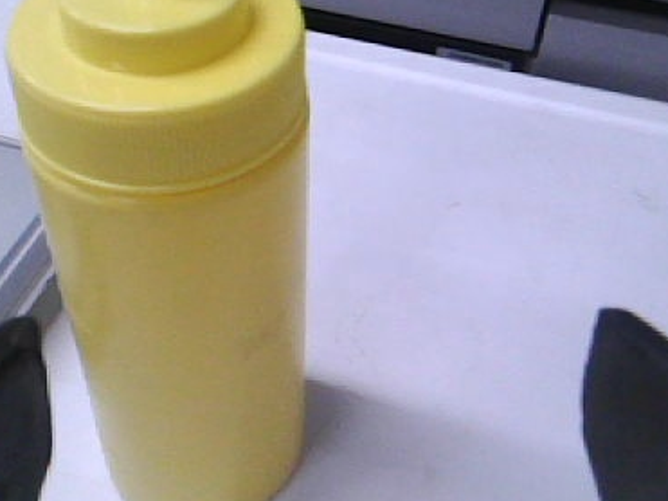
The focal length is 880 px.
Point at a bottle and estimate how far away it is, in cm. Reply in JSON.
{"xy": [159, 51], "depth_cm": 16.3}
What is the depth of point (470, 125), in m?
0.410
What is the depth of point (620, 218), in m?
0.366
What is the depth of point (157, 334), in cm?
19.8
